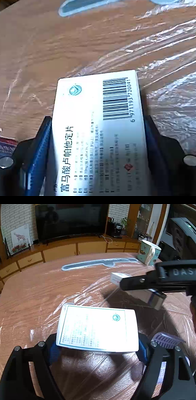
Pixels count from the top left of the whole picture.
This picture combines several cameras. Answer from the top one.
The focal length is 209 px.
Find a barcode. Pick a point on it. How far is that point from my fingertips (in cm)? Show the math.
Where the fingertips would meet: at (101, 130), depth ~ 12.9 cm
Barcode: at (115, 99), depth ~ 11.4 cm
Ahead = object depth - fingertip depth = 11.4 - 12.9 = -1.5 cm
Right of the fingertips ~ 0.8 cm
Down from the fingertips ~ -2.2 cm
Total distance = sqrt(ahead**2 + right**2 + down**2) = sqrt((-1.5)**2 + 0.8**2 + (-2.2)**2) = 2.8 cm
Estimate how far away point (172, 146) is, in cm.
8.7
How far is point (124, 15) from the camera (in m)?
0.191
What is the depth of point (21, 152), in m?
0.086
